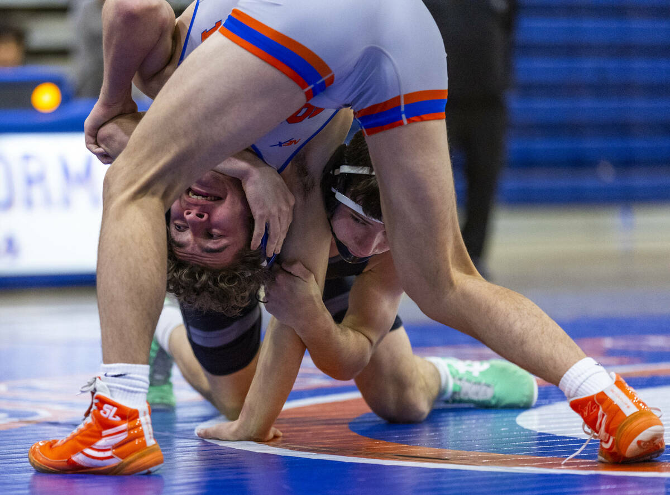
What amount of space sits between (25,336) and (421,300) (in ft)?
15.3

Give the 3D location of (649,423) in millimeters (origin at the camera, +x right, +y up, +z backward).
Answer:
(579, -324, -3252)

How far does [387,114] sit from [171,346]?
2343 mm

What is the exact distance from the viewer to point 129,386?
3.06 metres

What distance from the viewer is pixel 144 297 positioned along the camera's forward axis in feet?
10.2

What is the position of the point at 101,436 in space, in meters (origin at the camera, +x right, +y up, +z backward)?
(-0.41, -0.33, -3.10)

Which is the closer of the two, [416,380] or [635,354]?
[416,380]

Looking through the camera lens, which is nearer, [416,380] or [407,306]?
[416,380]

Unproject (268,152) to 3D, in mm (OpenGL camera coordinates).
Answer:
(-152, 219, -4062)

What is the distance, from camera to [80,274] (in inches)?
443

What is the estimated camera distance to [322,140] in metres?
4.39

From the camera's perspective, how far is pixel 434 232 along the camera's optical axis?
3.70m

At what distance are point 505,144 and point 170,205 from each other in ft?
27.7

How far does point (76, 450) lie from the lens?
10.5ft

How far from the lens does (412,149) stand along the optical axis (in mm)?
3564

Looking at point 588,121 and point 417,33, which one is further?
point 588,121

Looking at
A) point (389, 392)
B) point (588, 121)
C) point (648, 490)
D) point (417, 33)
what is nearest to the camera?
point (648, 490)

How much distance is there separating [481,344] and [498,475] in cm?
441

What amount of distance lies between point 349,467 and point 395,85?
0.76 metres

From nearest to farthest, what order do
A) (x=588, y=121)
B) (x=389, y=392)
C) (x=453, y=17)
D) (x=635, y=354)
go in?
(x=389, y=392) → (x=635, y=354) → (x=453, y=17) → (x=588, y=121)

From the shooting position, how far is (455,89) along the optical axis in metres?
10.9

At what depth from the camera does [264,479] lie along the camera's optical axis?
3.25 metres

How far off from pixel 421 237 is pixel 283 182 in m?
0.44
